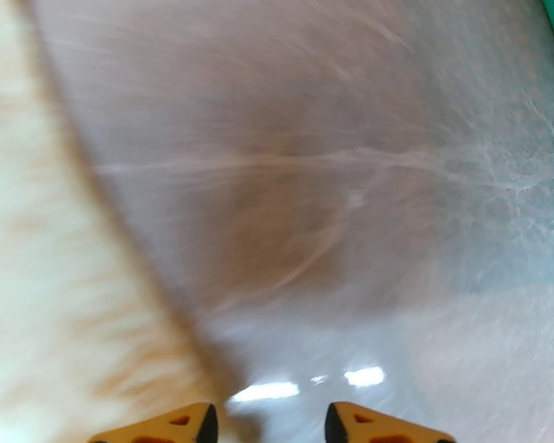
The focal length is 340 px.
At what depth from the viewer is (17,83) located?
9.6cm

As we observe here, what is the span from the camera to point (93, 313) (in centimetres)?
11.0

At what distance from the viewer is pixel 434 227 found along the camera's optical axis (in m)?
0.11

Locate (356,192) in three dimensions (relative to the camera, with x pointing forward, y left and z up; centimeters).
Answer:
(10.9, -2.6, 1.0)

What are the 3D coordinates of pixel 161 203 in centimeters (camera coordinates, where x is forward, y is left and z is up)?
(10.6, 3.8, 0.6)

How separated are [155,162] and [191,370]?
0.08 meters

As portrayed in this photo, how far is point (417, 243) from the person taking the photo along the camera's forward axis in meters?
0.11

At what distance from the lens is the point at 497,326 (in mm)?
119

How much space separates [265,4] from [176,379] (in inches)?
5.57

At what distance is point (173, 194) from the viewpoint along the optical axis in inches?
4.17

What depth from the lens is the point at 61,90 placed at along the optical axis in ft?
0.32

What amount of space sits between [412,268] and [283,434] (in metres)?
0.09

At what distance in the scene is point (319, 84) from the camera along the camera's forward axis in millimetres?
104

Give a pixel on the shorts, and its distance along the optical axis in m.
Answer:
(14, 214), 0.103 m

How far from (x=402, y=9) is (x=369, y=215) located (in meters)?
0.08
